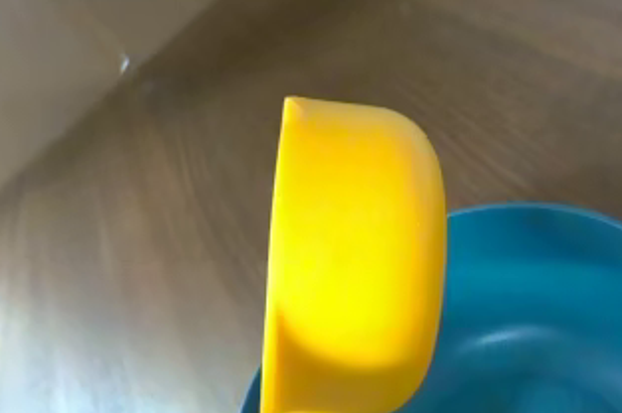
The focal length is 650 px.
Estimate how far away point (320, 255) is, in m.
0.103
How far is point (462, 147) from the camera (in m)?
0.425
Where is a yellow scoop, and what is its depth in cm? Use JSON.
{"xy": [356, 209], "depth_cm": 10.5}
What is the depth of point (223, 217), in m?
0.543
